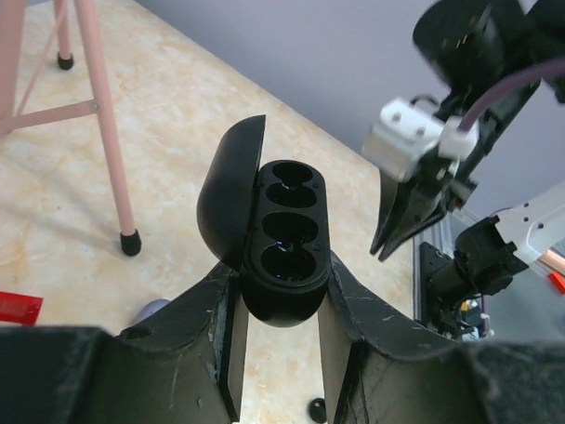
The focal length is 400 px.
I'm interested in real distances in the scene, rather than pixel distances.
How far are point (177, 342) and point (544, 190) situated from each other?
0.947 m

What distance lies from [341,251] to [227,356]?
0.523 meters

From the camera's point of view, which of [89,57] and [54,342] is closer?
[54,342]

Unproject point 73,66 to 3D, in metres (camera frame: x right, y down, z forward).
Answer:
(-0.286, -0.199, 0.543)

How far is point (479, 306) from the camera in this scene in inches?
26.55

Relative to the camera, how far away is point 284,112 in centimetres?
76.3

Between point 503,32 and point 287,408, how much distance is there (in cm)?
38.0

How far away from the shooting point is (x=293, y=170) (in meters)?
0.133

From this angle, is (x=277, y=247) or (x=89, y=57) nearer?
(x=277, y=247)

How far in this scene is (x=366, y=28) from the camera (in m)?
0.723

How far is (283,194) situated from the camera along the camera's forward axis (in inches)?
4.99

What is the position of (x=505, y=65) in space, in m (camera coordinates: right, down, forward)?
(0.172, -0.113, 0.307)

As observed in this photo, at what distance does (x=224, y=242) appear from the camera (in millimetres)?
100

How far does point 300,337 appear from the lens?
463 mm

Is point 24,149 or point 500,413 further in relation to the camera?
point 24,149

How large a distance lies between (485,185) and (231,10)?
0.631 m

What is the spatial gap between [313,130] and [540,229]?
0.422 m

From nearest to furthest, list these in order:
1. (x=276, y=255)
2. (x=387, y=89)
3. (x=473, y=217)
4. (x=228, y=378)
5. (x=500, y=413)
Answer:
1. (x=500, y=413)
2. (x=228, y=378)
3. (x=276, y=255)
4. (x=387, y=89)
5. (x=473, y=217)

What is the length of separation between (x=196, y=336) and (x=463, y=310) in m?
0.662

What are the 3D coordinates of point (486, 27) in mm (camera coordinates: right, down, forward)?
(144, -130, 280)

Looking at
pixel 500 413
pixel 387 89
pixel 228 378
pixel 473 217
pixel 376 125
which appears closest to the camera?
pixel 500 413

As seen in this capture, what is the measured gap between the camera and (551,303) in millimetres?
834

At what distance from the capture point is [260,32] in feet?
2.532
